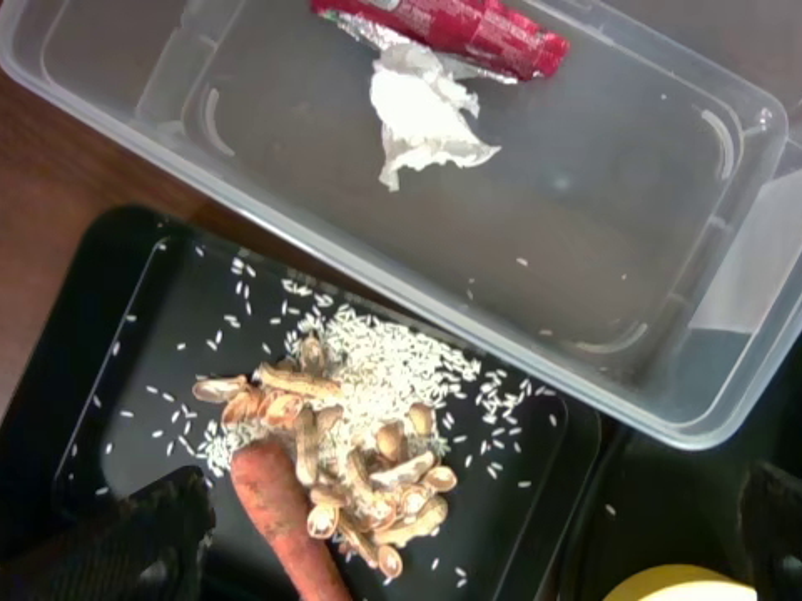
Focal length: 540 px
Q: in the gripper's frame, how should the end effector translate to align with the white tissue at (420, 117) in millimetres? Count left and up as positive. -> 28, 37
gripper pushed 380 mm where it points... still short of the white tissue at (420, 117)? -> Nope
what's the forward distance to the black bin at (112, 384) from the fingertips along the gripper's pointing direction
I need it in millimetres. -> 178
Would you say the black bin at (112, 384) is left or right of the gripper? -> left
